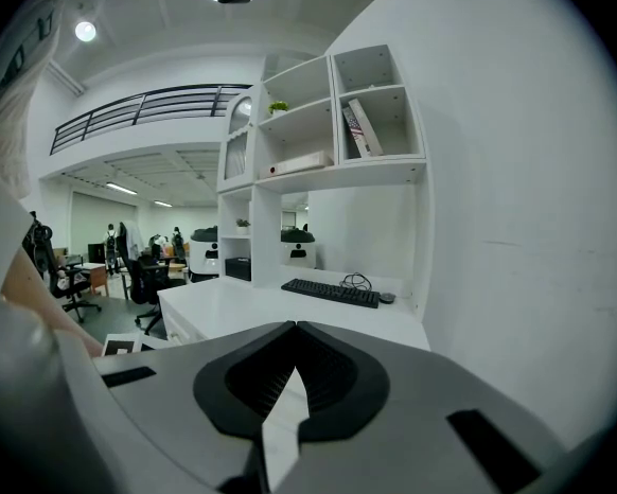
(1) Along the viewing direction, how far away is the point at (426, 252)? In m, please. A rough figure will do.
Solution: 0.47
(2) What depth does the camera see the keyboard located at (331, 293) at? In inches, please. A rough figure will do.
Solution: 27
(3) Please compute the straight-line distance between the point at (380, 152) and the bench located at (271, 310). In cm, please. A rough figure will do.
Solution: 67
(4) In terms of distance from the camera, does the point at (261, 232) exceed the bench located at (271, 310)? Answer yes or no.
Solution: yes
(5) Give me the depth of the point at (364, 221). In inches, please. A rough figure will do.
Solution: 45
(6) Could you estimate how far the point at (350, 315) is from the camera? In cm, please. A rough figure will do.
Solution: 54
